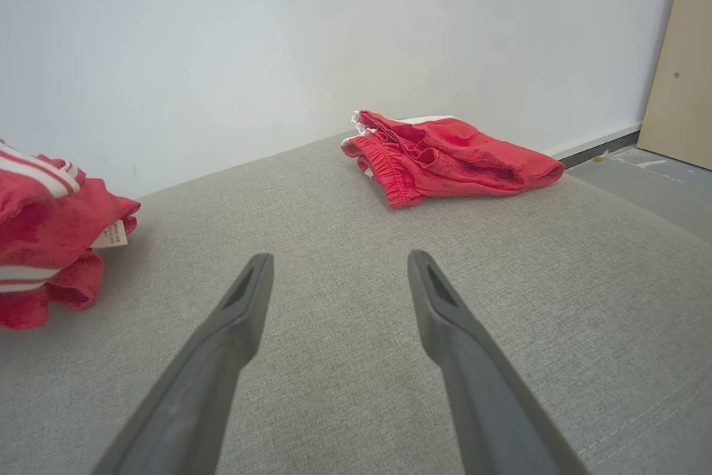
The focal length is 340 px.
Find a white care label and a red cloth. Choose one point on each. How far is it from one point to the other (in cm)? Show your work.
White care label: at (112, 238), depth ~ 28.4 cm
Red cloth: at (430, 159), depth ~ 28.3 cm
Difference in the image plane ~ 28.0 cm
Depth difference = 28.4 - 28.3 = 0.1 cm
Total distance = sqrt(difference in the image plane**2 + depth difference**2) = sqrt(28.0**2 + 0.1**2) = 28.0 cm
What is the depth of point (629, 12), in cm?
73.4
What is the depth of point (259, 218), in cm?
32.4
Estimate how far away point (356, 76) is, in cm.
64.3
